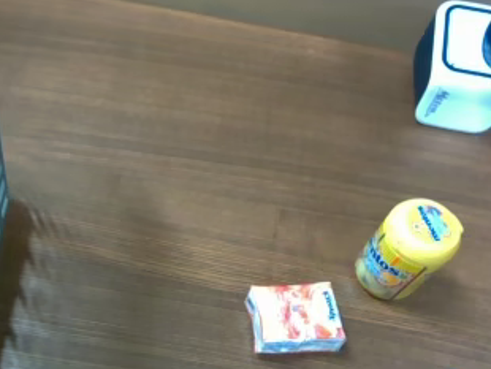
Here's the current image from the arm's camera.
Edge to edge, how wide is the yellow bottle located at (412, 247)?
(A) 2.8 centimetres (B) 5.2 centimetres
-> B
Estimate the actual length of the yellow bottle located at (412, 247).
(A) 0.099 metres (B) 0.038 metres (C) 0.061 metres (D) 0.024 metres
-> A
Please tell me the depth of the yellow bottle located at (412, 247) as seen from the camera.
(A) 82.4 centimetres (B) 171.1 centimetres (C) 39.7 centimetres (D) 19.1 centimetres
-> C
